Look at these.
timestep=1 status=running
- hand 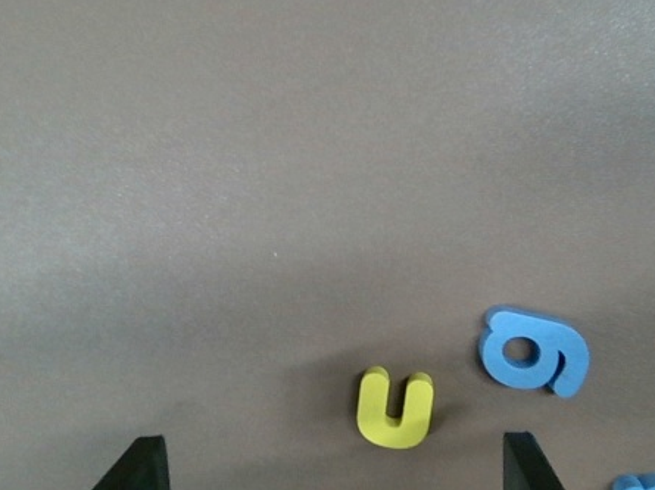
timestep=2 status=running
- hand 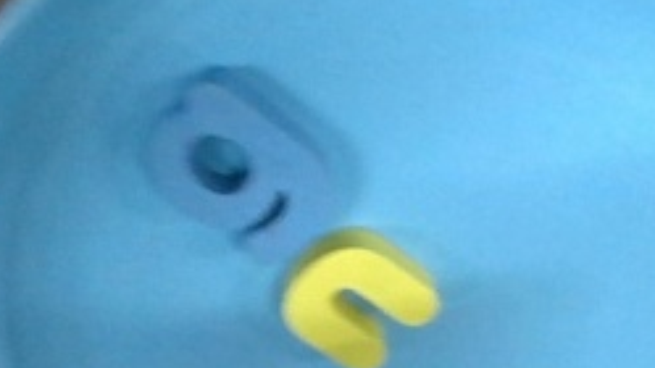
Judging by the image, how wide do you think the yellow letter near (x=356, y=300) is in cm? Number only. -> 2.4
